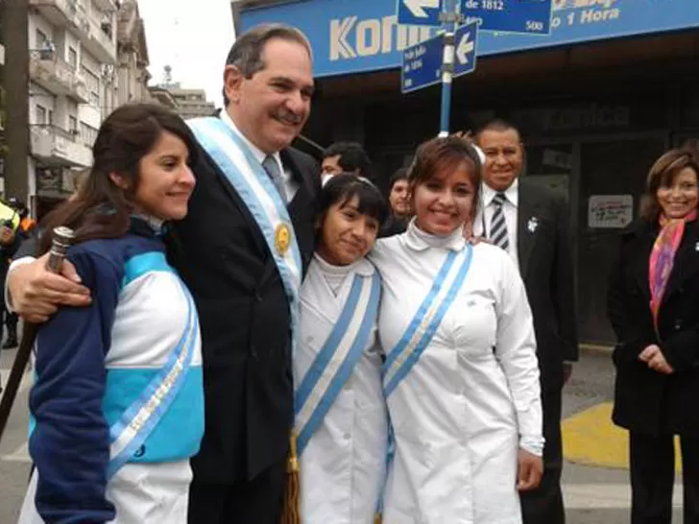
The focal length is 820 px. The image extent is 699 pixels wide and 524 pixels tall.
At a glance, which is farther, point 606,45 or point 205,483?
point 606,45

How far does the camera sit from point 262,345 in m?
2.32

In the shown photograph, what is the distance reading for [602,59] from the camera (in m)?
8.44

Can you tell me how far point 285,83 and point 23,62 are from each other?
36570mm

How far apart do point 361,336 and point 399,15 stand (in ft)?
13.5

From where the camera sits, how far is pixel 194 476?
2.30 m

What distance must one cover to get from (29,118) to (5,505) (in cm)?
3407

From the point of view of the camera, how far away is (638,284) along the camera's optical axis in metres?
3.98

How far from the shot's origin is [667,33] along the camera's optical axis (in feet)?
24.8

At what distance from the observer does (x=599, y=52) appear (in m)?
8.38

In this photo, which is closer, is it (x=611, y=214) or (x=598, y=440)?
(x=598, y=440)

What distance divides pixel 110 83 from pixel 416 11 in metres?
53.7

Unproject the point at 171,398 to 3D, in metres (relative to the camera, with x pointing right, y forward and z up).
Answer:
(-0.43, 1.98, -0.33)

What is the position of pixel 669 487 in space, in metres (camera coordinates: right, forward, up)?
(1.54, 3.95, -1.08)

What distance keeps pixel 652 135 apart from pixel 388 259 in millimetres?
7312

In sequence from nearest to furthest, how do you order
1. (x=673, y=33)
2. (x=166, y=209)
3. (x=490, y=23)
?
(x=166, y=209)
(x=490, y=23)
(x=673, y=33)

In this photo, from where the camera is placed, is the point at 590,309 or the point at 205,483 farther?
the point at 590,309

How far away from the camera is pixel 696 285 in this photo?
3.84 metres

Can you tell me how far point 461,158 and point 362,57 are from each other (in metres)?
6.86

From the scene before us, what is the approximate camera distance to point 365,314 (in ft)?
8.69

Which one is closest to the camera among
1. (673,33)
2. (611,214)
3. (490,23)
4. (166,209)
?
(166,209)

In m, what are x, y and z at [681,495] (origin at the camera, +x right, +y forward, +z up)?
(2.02, 4.99, -1.42)

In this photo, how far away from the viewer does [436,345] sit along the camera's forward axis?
263 cm
